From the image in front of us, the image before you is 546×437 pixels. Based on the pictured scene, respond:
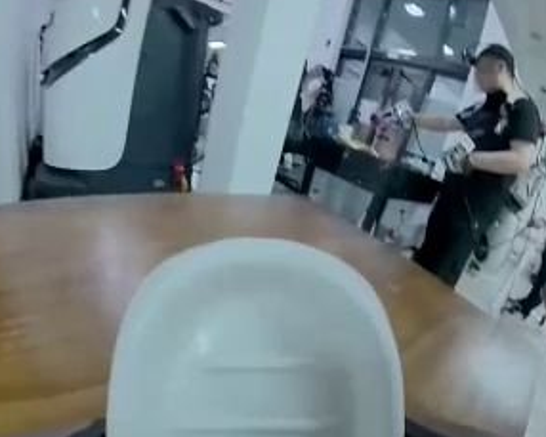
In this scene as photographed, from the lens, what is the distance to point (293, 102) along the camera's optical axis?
3.646 ft

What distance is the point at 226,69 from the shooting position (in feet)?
3.561

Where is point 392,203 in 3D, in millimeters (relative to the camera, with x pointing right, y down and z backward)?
(549, -83, -1309)

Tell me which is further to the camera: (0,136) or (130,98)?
(130,98)

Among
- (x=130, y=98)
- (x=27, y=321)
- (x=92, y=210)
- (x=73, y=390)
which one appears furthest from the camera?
(x=130, y=98)

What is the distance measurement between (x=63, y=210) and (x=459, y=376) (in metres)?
0.570

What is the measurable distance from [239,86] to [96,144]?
626mm

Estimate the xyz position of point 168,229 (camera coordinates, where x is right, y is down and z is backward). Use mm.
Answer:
(-148, 13, -397)

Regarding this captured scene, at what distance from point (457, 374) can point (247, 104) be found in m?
0.980

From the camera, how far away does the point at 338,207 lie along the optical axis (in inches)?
56.32

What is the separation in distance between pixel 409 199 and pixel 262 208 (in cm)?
105.7

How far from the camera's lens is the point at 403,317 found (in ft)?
1.140

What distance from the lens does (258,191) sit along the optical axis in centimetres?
119.2

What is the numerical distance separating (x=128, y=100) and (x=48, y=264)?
1.072 metres

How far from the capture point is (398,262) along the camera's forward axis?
0.533 m

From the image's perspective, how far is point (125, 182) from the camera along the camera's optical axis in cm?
120.3

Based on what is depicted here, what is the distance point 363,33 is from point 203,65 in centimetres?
749.6

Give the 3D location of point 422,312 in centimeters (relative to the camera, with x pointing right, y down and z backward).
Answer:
(22.0, 12.7, -37.8)

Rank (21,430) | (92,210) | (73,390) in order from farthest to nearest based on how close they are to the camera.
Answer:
(92,210) → (73,390) → (21,430)

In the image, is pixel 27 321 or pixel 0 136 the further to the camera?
pixel 0 136

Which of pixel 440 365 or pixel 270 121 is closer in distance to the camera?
pixel 440 365

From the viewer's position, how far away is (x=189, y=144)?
137.1 centimetres

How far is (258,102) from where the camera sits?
102.6 centimetres
